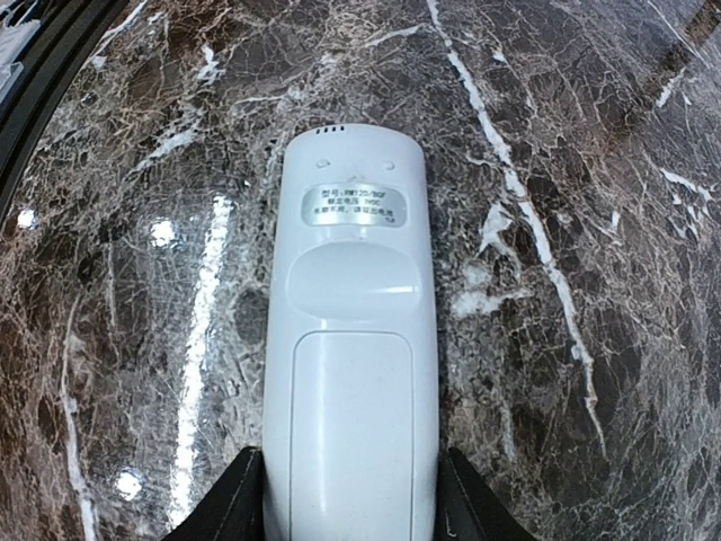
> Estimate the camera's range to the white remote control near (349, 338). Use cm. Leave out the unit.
9
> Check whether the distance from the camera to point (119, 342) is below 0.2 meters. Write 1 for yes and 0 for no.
1
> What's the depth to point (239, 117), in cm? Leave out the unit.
14
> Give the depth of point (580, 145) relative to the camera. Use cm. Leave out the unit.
14
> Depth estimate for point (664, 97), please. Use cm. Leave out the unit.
16
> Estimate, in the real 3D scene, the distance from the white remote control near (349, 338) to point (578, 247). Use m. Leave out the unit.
0.09
